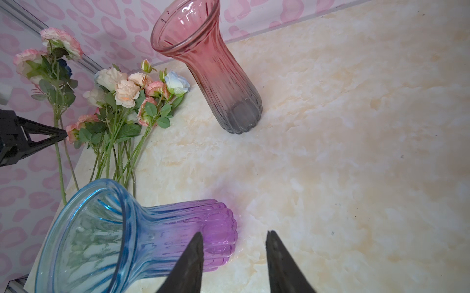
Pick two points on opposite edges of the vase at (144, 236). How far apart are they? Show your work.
True size ≈ 22.7 cm
Endpoints: (48, 236), (237, 236)
Size in pixels = 237 - 48 = 189 px
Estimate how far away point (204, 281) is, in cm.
29.0
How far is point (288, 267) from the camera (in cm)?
6.7
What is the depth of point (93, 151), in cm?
57.1
